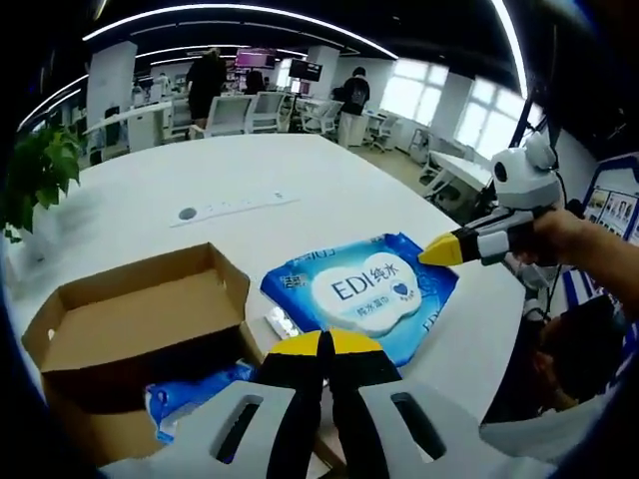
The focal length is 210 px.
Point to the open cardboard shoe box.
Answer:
[129,320]

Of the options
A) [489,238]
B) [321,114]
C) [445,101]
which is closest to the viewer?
[489,238]

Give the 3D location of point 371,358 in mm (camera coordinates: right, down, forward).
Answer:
(18, 50, 75)

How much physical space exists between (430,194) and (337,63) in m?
6.118

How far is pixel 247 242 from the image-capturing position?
0.340m

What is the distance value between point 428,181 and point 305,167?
6.125 ft

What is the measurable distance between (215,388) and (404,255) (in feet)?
0.741

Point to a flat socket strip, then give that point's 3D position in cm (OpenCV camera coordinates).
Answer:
(235, 207), at (-19.0, -6.2, 40.7)

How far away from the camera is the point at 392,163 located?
3.701 metres

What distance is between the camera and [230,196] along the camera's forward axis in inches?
17.07

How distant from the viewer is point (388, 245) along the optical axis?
0.224 meters

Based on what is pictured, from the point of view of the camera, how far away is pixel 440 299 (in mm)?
180

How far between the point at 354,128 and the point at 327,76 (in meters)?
3.420

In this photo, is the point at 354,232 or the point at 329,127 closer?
the point at 354,232

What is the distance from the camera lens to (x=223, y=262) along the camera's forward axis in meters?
0.208

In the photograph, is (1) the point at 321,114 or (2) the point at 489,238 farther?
(1) the point at 321,114

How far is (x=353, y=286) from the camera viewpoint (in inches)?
6.61

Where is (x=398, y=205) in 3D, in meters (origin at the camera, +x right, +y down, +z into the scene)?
(0.207, -0.092, 0.579)

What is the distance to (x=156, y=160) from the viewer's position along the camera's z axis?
51.8 centimetres
